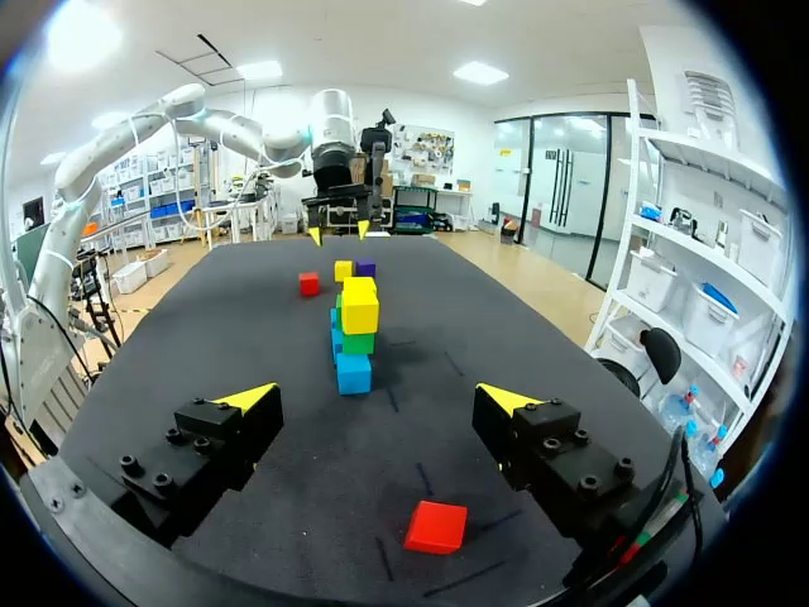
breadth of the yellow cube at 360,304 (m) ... 0.031
